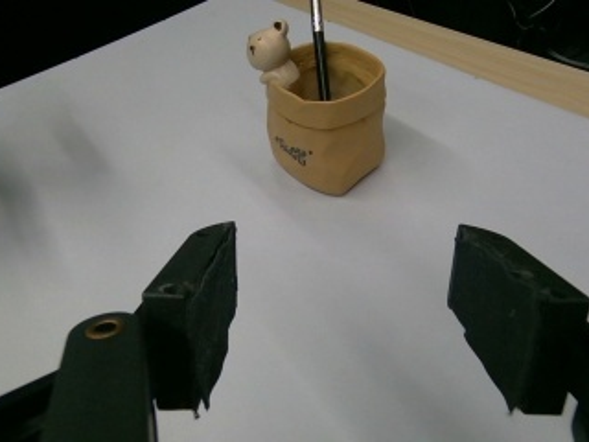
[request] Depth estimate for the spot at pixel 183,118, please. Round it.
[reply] Around 38 centimetres
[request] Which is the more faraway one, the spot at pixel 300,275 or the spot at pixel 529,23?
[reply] The spot at pixel 529,23
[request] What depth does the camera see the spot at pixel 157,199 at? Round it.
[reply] Around 31 centimetres
